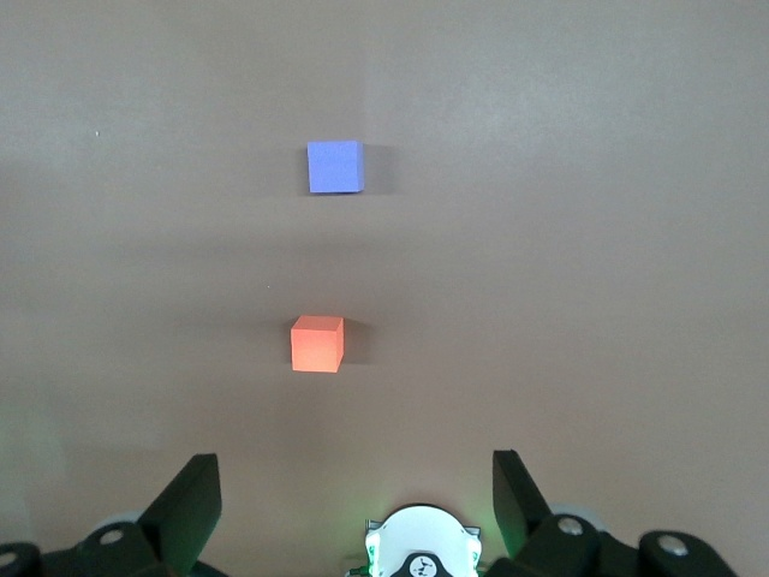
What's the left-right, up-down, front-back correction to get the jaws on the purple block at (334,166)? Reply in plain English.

About 4.9 centimetres to the left, 16.2 centimetres up and 41.7 centimetres forward.

